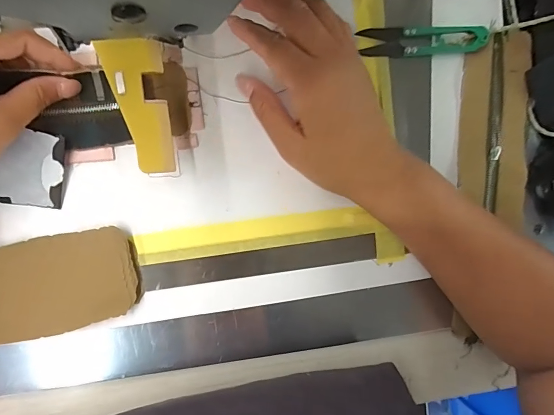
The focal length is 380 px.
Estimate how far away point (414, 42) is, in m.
0.293
